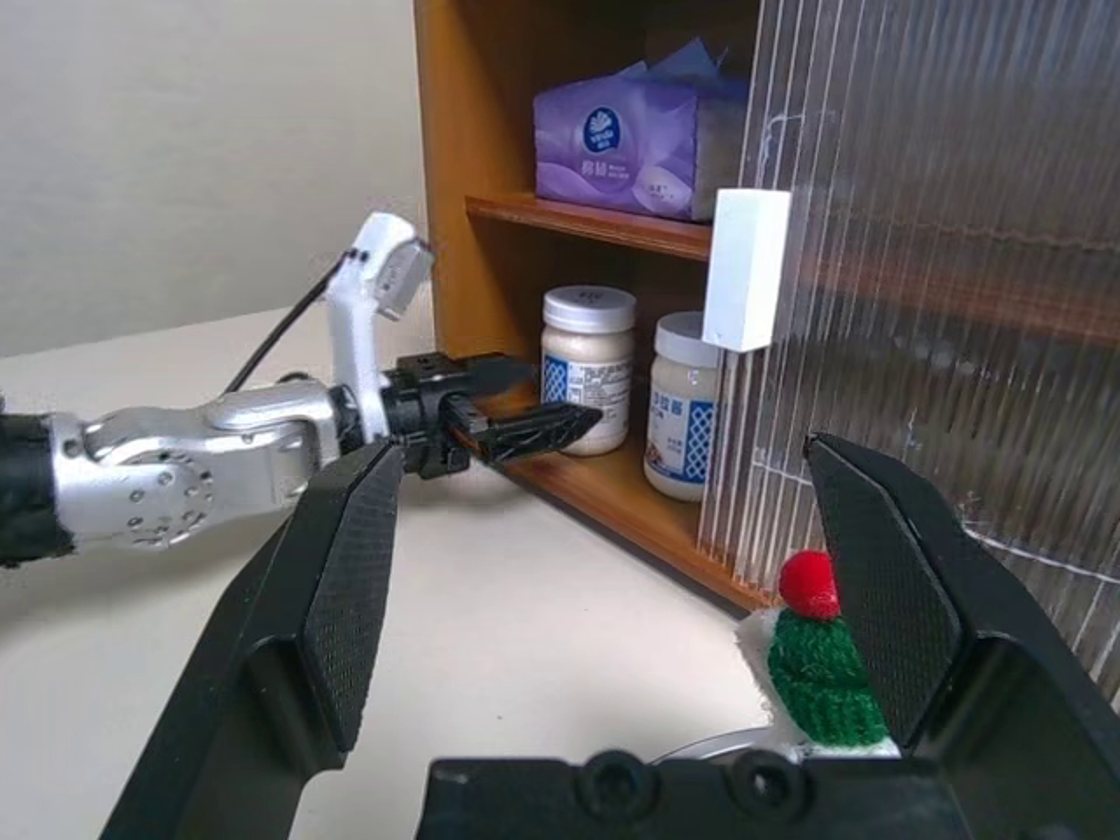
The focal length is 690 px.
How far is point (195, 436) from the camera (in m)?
0.28
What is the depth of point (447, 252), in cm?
39.5
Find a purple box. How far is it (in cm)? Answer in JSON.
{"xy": [623, 144], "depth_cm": 32.5}
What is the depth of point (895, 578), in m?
0.08
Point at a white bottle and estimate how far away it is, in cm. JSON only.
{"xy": [588, 319], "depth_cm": 36.3}
